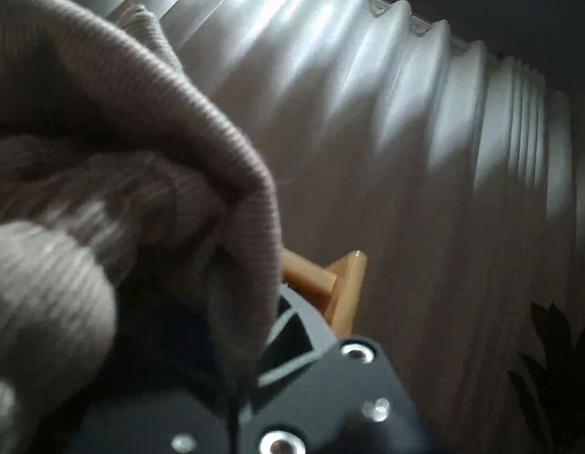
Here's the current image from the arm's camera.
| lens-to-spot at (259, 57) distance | 4.4 feet |
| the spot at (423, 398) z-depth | 3.5 feet |
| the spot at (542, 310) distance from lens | 3.0 feet |
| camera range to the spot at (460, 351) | 3.7 feet |
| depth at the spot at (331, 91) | 4.5 feet |
